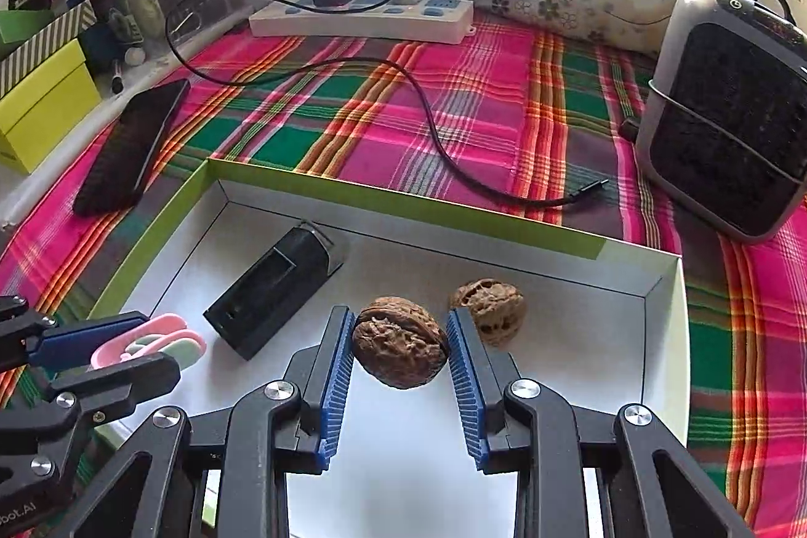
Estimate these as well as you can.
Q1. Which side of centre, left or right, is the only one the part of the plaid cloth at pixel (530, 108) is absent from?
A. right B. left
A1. B. left

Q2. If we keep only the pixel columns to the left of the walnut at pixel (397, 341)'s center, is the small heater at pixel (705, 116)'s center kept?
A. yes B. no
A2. B. no

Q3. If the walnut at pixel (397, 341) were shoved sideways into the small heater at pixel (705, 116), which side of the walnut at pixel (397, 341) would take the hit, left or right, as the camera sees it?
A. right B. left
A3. A. right

